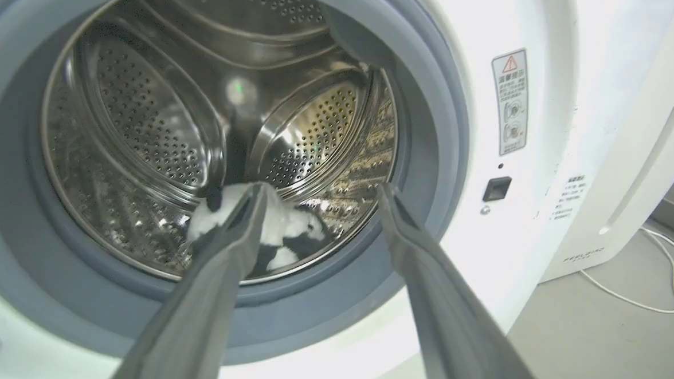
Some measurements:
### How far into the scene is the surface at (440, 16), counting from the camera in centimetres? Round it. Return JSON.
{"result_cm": 16}

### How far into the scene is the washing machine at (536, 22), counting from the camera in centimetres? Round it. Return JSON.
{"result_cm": 17}

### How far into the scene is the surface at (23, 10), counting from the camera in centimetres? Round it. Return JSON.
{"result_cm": 10}

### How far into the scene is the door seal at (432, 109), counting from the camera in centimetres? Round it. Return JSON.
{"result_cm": 18}

